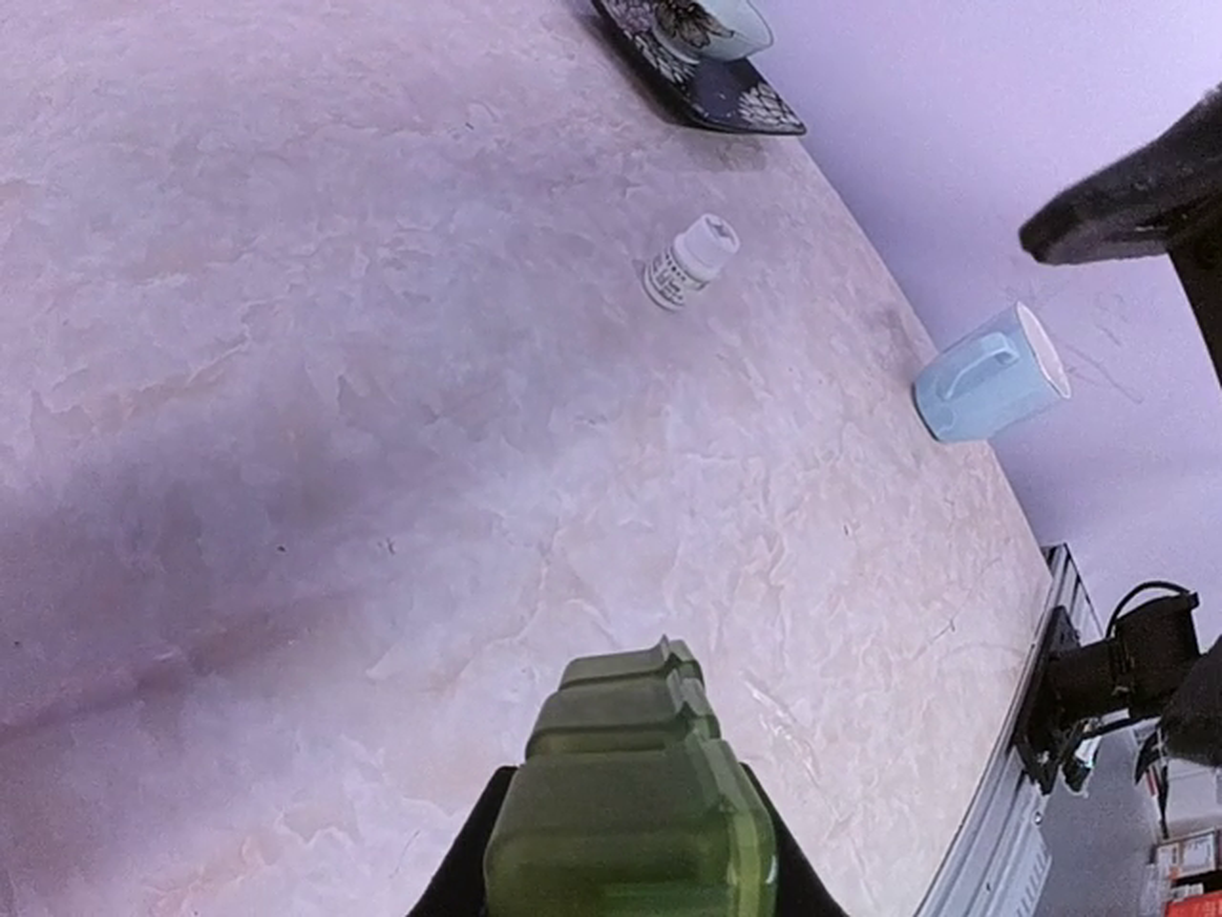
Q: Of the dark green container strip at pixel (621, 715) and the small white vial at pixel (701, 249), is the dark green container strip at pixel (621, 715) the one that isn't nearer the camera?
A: No
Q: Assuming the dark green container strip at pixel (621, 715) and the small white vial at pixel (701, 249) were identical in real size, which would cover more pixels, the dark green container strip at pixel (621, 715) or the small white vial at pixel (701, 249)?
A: The dark green container strip
